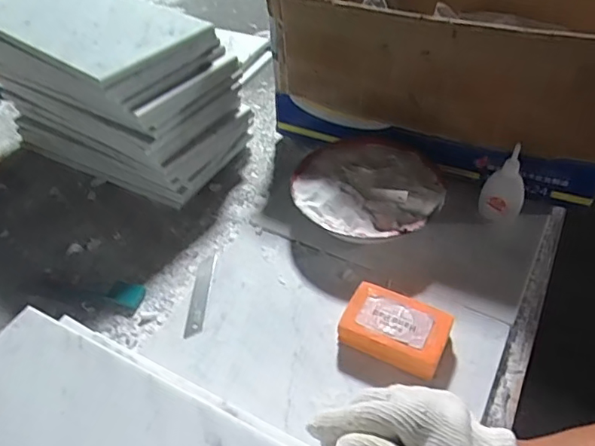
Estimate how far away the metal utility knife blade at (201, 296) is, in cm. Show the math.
Edge pixels: (208, 256), (191, 336)
Physical size ≈ 8.6 cm
Size in pixels = √((208 − 191)² + (336 − 256)²) = 82 px
Focal length ≈ 520 px
Depth = focal length × physical size ÷ size in pixels = 520 × 8.6 ÷ 82 = 54.5 cm
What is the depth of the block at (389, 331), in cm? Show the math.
Edge pixels: (345, 308), (444, 350)
Physical size ≈ 9.9 cm
Size in pixels = √((444 − 345)² + (350 − 308)²) = 108 px
Depth = focal length × physical size ÷ size in pixels = 520 × 9.9 ÷ 108 = 47.7 cm
